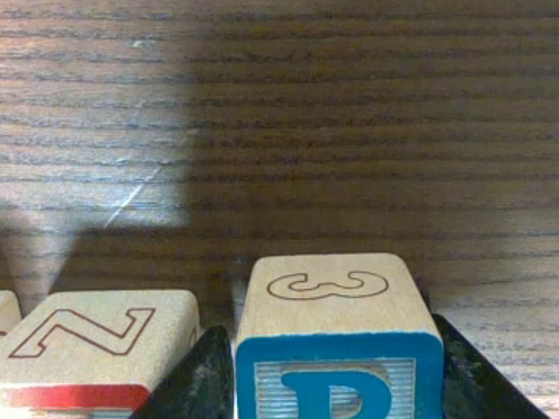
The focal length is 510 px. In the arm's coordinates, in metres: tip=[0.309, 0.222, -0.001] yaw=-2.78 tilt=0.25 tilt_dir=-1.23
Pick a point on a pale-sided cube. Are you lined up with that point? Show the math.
Pale-sided cube: pixel (339, 342)
Going straight down, the gripper lands at: (314, 368)
Error right in the picture ≈ 0.003 m
Error up in the picture ≈ 0.015 m
Picture right, in the arm's axes = (cos(yaw), sin(yaw)) = (cos(-2.78), sin(-2.78)) = (-0.935, -0.354)
Picture up, in the arm's axes = (-sin(yaw), cos(yaw)) = (0.354, -0.935)
Move = error right × picture right + error up × picture up = 0.003 × (-0.935, -0.354) + 0.015 × (0.354, -0.935) = (0.003, -0.015) m
Target = tip + move = (0.309, 0.222) + (0.003, -0.015) = (0.312, 0.207) m
Length of the move = √(0.003² + (-0.015)²) = 0.015 m
Lined up (within 0.02 m)? 0.015 < 0.02, so yes
